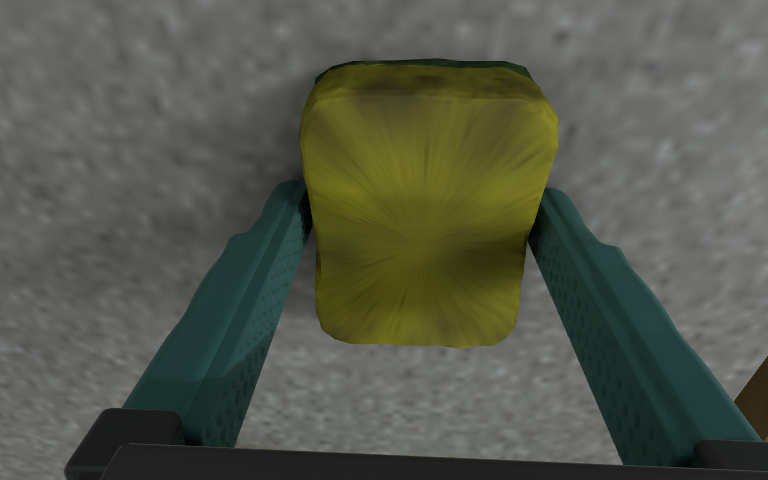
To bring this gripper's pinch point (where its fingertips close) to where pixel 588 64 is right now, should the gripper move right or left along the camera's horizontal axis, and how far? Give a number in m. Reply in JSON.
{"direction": "right", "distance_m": 0.047}

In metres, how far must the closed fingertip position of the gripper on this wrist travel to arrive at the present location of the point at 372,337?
0.046

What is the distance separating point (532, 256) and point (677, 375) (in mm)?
99

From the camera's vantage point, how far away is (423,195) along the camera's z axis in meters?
0.137

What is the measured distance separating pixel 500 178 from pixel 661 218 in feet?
0.251

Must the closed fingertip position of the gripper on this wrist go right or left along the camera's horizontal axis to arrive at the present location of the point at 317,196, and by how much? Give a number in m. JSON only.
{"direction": "left", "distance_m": 0.030}

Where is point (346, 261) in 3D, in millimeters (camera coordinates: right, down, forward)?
(-11, 6, 152)

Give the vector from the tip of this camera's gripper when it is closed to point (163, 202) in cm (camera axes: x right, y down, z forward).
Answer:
(-8.9, -0.2, 1.0)

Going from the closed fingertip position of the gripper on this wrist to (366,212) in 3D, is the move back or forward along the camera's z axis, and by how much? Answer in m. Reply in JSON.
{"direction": "back", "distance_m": 0.027}

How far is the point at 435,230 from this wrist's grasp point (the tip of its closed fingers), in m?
0.025

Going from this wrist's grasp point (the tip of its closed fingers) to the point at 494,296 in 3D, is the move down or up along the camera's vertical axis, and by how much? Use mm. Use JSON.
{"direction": "down", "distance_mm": 28}

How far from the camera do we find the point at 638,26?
13.8 centimetres

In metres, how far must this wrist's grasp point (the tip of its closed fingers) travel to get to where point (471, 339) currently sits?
0.048

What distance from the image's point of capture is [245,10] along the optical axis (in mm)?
139

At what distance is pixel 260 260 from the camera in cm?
12.0

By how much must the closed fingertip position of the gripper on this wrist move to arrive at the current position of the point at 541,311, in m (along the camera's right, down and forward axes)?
(0.051, 0.039, 0.034)

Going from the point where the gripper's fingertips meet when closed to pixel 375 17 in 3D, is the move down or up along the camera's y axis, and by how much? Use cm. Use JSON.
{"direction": "up", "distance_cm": 5.0}

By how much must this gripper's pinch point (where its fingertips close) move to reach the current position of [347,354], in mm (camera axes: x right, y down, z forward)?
(-27, 61, 54)

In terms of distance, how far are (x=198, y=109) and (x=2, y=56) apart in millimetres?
58

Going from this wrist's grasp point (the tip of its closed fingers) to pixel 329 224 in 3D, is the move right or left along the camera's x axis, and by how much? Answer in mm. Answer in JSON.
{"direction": "left", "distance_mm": 27}
